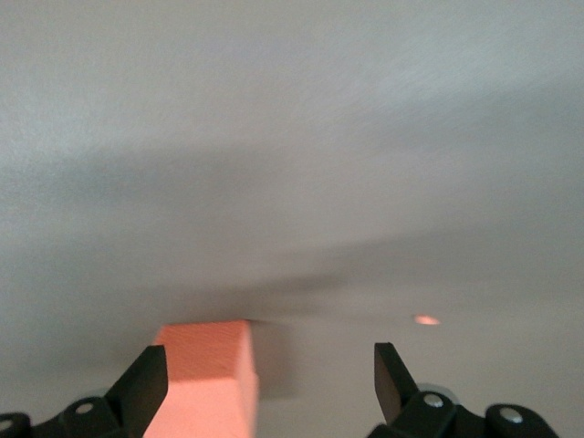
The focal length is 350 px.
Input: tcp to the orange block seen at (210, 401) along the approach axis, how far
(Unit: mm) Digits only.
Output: 23
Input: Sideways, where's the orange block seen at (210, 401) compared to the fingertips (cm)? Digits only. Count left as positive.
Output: 3
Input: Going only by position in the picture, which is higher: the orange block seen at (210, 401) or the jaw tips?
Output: the jaw tips
